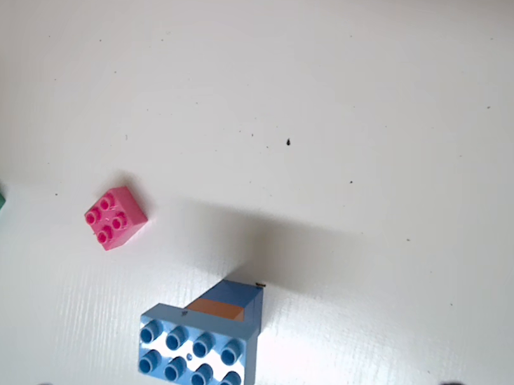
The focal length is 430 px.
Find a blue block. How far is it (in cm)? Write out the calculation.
Location: (197, 349)
Endpoints: (140, 330), (256, 344)
Size in the image = sqrt((256 - 140)**2 + (344 - 330)**2) = 117 px
True size ~ 6.4 cm
Depth = focal length * true size / size in the image = 430 * 6.4 / 117 = 23.5 cm
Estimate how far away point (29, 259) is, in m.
0.358
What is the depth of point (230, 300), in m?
0.266
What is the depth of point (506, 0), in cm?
23.8
